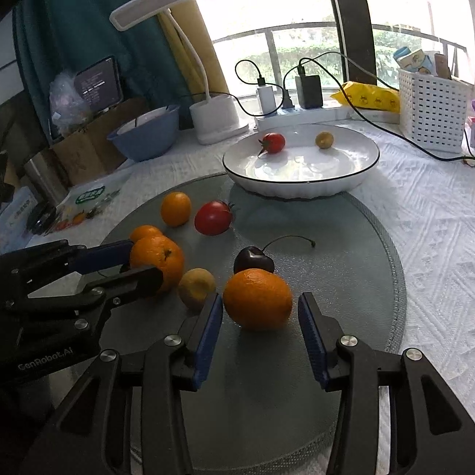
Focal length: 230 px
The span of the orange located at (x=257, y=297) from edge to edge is 36 millimetres.
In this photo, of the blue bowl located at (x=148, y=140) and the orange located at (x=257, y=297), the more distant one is the blue bowl.
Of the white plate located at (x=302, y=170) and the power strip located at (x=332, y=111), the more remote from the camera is the power strip.
